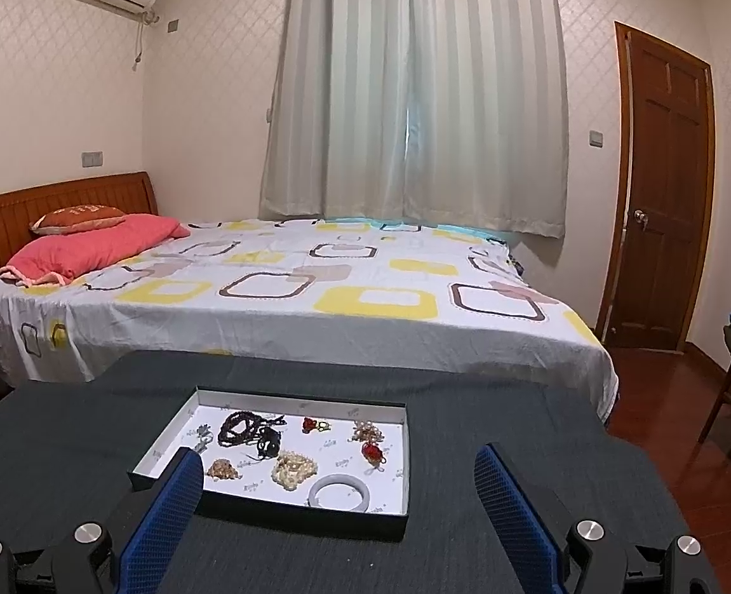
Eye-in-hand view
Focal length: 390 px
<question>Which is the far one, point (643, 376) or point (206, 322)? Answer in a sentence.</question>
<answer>It's point (643, 376).</answer>
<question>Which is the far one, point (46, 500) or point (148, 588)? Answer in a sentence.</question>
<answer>It's point (46, 500).</answer>
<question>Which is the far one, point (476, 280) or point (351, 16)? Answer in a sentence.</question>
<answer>It's point (351, 16).</answer>
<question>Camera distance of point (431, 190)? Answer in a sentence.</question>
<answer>Its depth is about 196.1 cm.</answer>
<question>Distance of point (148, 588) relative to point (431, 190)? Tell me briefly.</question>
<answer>~204.0 cm</answer>
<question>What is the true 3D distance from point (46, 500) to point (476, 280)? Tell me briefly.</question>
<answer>approx 111.0 cm</answer>
